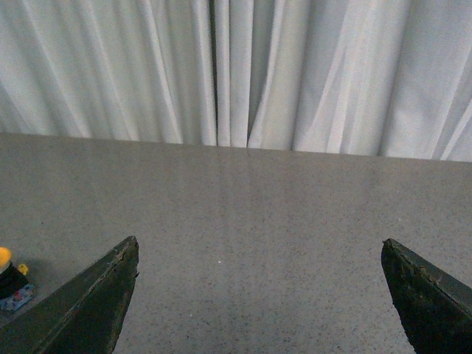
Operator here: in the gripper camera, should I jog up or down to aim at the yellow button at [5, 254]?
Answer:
Down.
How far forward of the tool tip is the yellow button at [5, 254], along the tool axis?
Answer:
16.6 cm.
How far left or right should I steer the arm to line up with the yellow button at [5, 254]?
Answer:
Left by 26.9 cm.
